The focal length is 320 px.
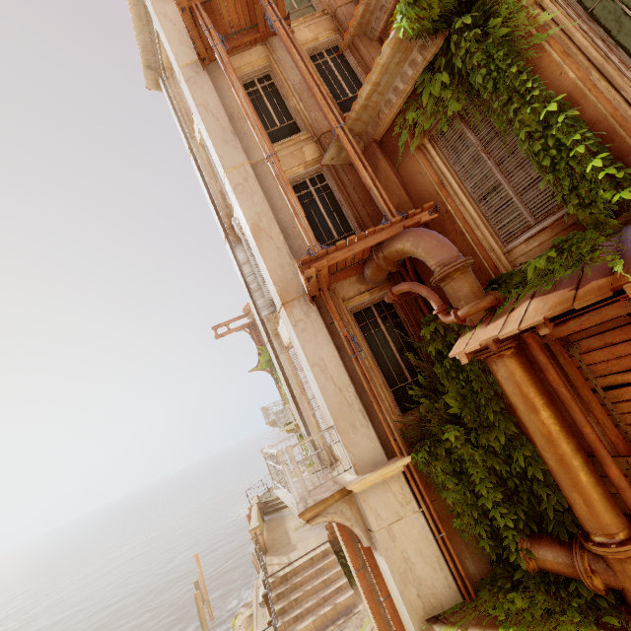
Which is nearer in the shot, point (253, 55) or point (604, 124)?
point (604, 124)

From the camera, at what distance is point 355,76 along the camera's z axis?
30.2 ft

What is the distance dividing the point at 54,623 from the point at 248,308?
64015 millimetres

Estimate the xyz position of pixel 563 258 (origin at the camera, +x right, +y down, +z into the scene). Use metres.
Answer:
(3.15, -0.72, 4.01)

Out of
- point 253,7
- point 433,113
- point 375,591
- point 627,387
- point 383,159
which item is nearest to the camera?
point 627,387

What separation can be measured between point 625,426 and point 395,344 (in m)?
3.89

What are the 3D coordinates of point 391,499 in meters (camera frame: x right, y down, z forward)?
(1.43, 3.44, 5.91)

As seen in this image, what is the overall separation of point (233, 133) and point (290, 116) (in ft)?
6.04

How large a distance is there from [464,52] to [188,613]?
45976 mm

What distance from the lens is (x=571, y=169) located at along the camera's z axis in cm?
411

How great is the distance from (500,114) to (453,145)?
1190mm

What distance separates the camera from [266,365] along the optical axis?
22.9m

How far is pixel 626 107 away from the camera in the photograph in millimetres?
3783

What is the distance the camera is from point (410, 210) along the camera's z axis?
20.5 feet

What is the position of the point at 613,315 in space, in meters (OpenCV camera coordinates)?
(3.93, 0.01, 4.15)

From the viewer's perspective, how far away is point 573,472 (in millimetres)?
4266

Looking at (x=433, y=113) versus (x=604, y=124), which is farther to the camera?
(x=433, y=113)

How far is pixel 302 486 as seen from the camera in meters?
5.91

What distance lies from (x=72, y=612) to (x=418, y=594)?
72799mm

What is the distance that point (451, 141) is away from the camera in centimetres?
577

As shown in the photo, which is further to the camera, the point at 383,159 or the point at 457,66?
the point at 383,159

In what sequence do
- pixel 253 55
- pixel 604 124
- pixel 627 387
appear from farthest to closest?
pixel 253 55
pixel 627 387
pixel 604 124

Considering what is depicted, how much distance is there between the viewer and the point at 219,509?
78.4 m
